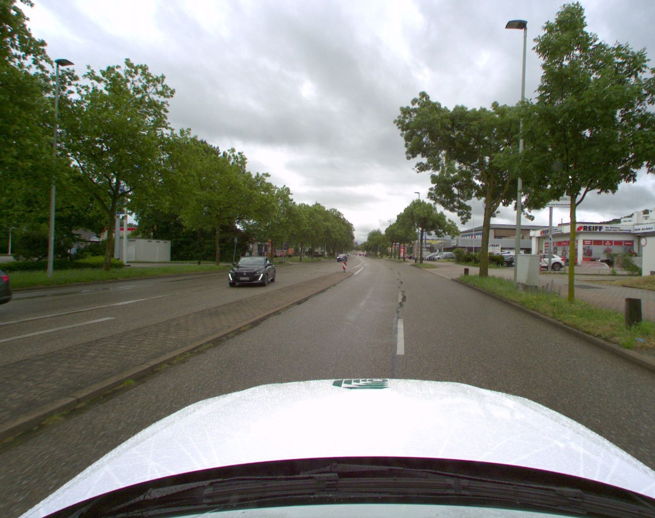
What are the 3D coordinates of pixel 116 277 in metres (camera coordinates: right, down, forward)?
(-11.49, 0.99, 19.70)

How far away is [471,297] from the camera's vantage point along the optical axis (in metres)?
11.5

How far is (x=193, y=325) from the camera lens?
22.9ft

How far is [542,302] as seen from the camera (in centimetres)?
851

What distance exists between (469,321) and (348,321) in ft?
8.81

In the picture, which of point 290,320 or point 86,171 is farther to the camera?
point 86,171

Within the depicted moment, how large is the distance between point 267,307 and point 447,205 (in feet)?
50.3

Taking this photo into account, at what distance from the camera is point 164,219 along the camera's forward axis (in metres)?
44.0

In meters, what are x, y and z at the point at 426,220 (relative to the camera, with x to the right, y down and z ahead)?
(12.42, -4.69, 40.76)

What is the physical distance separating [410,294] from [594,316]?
655cm

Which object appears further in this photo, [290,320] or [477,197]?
[477,197]

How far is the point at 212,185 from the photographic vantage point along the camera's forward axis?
1357 inches

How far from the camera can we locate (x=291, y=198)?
157 feet

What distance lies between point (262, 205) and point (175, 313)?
2666cm

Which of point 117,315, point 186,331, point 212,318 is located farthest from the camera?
point 117,315

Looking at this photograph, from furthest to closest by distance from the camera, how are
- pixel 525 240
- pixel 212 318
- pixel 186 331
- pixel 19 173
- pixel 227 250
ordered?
pixel 525 240
pixel 227 250
pixel 19 173
pixel 212 318
pixel 186 331

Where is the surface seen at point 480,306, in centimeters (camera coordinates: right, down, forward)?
(452, 137, 958)

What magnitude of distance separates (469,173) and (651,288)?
9.61 metres

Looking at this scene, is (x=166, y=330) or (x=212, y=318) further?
(x=212, y=318)

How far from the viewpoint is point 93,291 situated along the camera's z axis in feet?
47.3

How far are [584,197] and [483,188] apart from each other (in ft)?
31.5

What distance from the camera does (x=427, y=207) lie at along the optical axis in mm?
39923

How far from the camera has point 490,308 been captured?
9.01 meters
